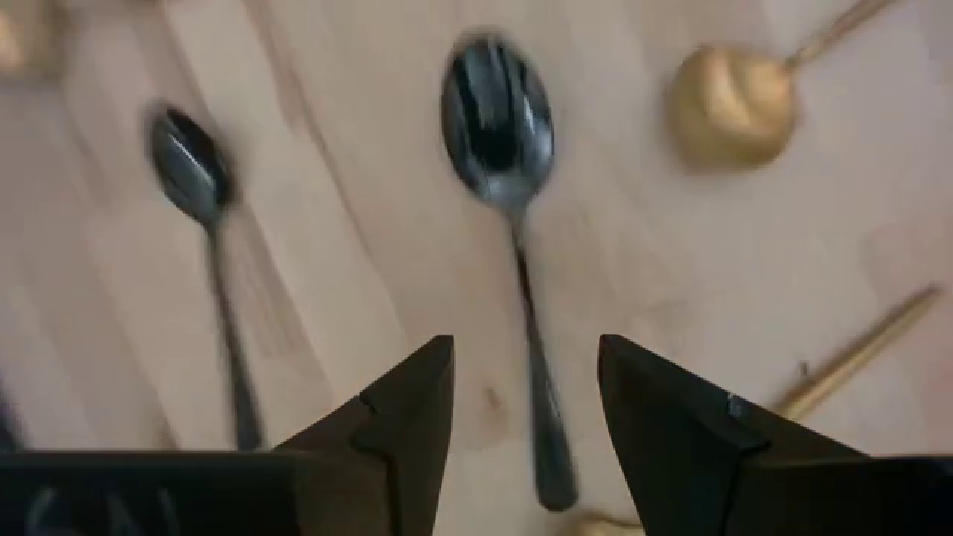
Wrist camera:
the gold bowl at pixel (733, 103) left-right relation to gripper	right
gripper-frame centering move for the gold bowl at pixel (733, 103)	right: 0.077 m, up: 0.052 m
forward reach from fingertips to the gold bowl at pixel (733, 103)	0.076 m
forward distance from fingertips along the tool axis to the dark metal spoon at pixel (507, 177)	0.099 m
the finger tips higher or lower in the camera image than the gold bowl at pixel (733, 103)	lower
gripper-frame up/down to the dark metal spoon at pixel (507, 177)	up: 0.022 m
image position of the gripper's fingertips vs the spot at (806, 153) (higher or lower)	lower
